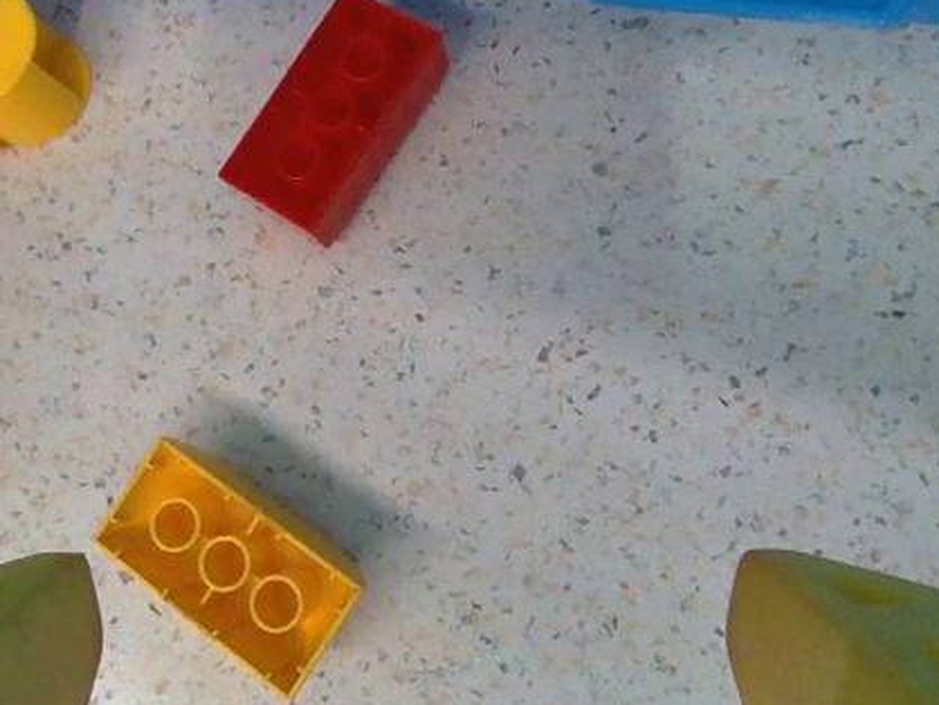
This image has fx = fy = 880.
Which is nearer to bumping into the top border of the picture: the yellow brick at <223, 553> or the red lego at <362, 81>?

the red lego

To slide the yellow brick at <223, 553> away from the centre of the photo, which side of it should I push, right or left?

right

